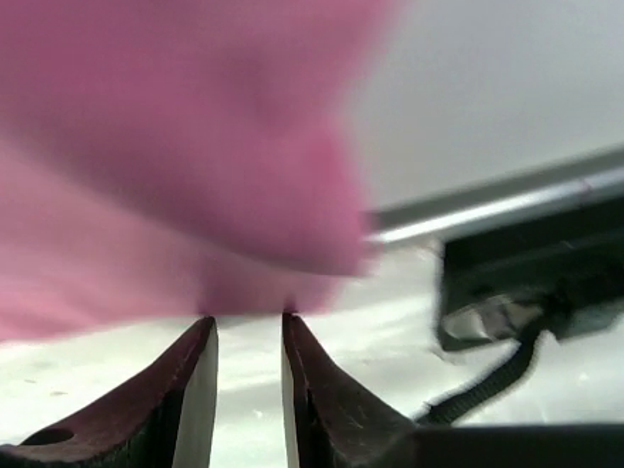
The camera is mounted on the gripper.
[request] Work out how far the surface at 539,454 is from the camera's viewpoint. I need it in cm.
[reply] 3.3
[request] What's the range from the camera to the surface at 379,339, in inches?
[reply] 7.5
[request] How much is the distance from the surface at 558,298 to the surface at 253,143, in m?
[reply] 0.109
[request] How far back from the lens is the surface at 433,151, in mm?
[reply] 110
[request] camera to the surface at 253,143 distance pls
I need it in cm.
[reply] 9.3
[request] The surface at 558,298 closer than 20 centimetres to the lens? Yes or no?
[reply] yes
